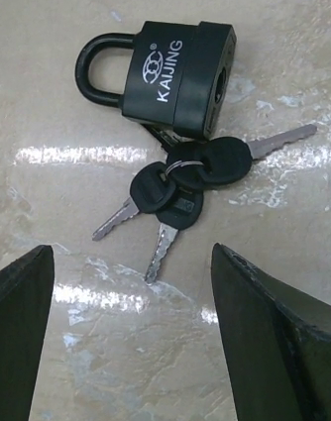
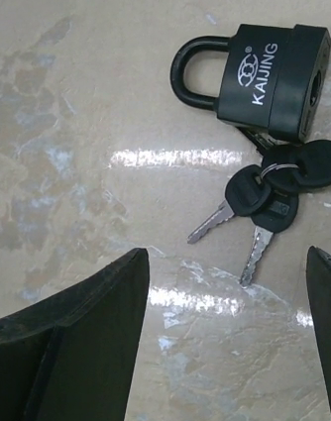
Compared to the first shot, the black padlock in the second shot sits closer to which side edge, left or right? Right.
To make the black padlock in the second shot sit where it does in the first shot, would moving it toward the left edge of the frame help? Yes.
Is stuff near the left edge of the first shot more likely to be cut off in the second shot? No.
